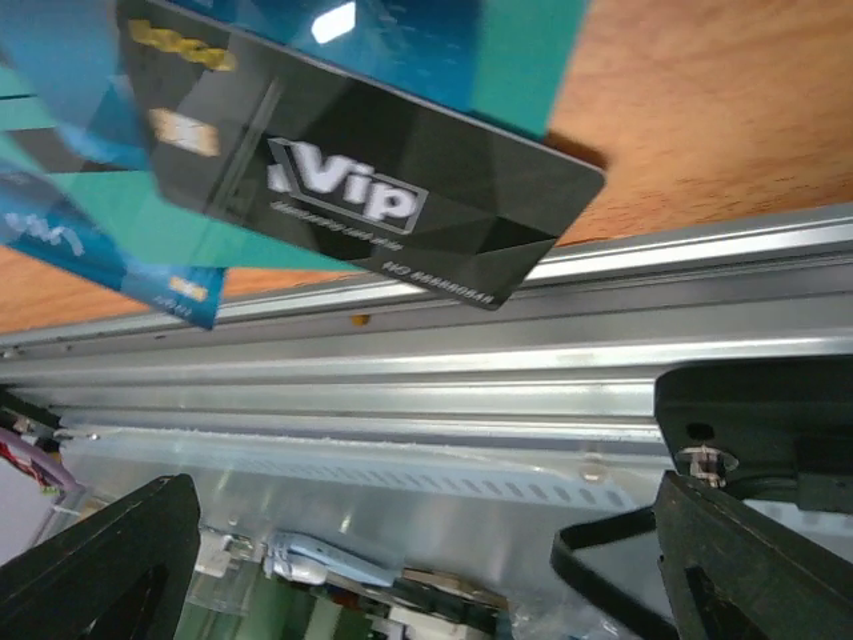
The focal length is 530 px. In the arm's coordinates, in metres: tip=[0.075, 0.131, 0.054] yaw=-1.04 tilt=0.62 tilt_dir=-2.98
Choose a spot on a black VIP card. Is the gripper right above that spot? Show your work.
Black VIP card: pixel (280, 146)
Going straight down, the gripper lands at: (481, 281)
Gap right in the picture ≈ -0.040 m
Gap up in the picture ≈ 0.032 m
Picture right, in the arm's axes = (cos(yaw), sin(yaw)) = (cos(-1.04), sin(-1.04)) = (0.506, -0.862)
Picture up, in the arm's axes = (-sin(yaw), cos(yaw)) = (0.862, 0.506)
Move = gap right · picture right + gap up · picture up = -0.040 · (0.506, -0.862) + 0.032 · (0.862, 0.506) = (0.007, 0.051) m
Target = tip + move = (0.075, 0.131) + (0.007, 0.051) = (0.082, 0.182) m
Distance to move = √(0.007² + 0.051²) = 0.051 m
Lined up (within 0.02 m)? 0.051 ≥ 0.02, so no
